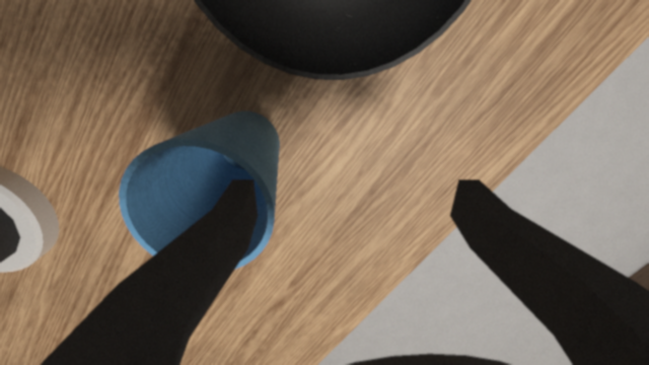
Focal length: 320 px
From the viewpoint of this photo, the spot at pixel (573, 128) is 96 cm away.
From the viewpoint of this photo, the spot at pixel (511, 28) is 21 cm away.
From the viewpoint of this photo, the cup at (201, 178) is 20 cm away.
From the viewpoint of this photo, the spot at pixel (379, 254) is 28 cm away.
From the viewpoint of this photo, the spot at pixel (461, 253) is 115 cm away.
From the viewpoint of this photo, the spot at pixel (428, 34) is 18 cm away.
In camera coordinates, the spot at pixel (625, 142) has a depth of 98 cm.
